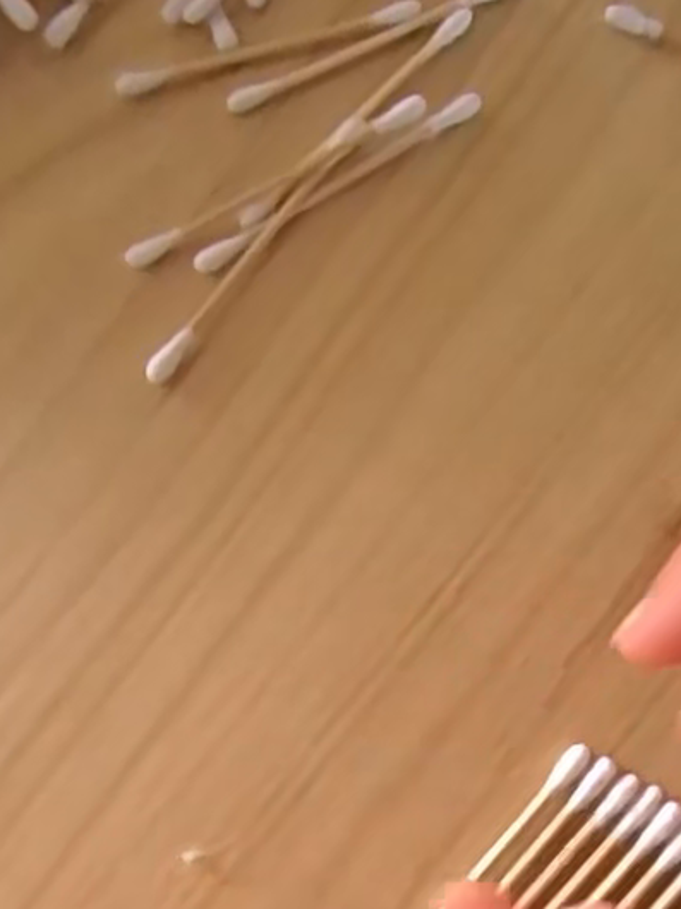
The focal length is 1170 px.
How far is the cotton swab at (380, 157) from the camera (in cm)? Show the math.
Endpoints: (195, 269), (480, 98)
True size: about 7.3 cm
Apparent size = sqrt((480 - 195)^2 + (269 - 98)^2) = 332 px
Depth = focal length * true size / apparent size = 1170 * 7.3 / 332 = 25.7 cm
